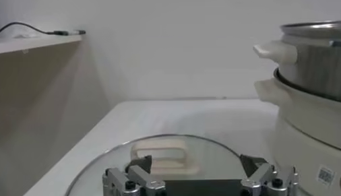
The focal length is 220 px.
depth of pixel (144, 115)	61.8 cm
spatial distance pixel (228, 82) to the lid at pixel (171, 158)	40.4 cm
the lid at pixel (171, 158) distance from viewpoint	33.1 cm
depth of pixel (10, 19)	71.2 cm
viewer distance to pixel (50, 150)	83.4 cm
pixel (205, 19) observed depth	62.2 cm
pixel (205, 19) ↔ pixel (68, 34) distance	38.2 cm
